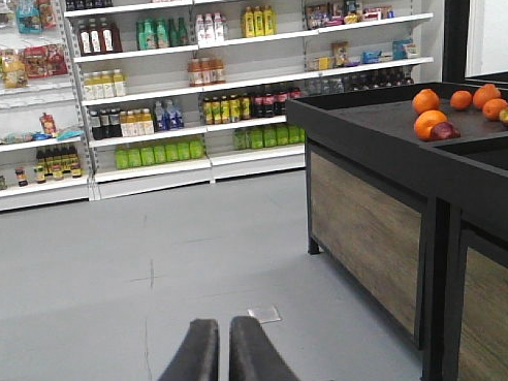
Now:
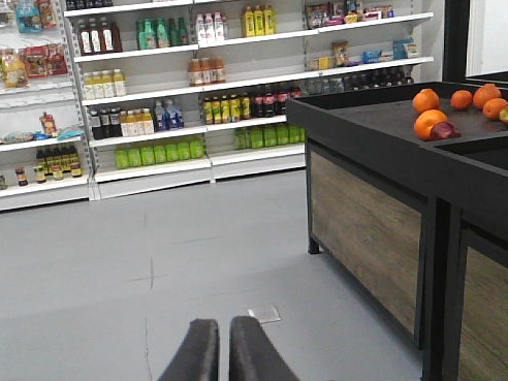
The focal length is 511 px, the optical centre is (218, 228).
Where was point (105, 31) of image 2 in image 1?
[105, 31]
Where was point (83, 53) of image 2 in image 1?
[82, 53]
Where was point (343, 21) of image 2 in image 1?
[343, 21]
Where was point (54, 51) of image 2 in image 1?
[54, 51]
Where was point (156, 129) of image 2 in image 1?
[156, 129]
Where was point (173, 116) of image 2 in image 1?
[173, 116]
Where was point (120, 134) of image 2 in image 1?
[120, 135]
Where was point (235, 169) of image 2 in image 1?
[236, 170]
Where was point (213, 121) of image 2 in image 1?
[213, 121]
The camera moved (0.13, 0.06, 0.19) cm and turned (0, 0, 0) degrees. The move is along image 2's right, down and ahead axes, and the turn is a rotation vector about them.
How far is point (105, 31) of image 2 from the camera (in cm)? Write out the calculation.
Same point in image 1: (105, 31)
Lens distortion: small
With the camera's turn undone = (105, 31) rotated by (0, 0, 0) degrees = (105, 31)
Shift in x = 105 - 105 = 0 px, too small to triangulate
Estimated depth: about 365.6 cm
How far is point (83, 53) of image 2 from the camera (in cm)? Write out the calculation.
Same point in image 1: (82, 53)
Lens distortion: small
With the camera's turn undone = (82, 53) rotated by (0, 0, 0) degrees = (82, 53)
Shift in x = 82 - 83 = -1 px, too small to triangulate
Estimated depth: about 373.7 cm
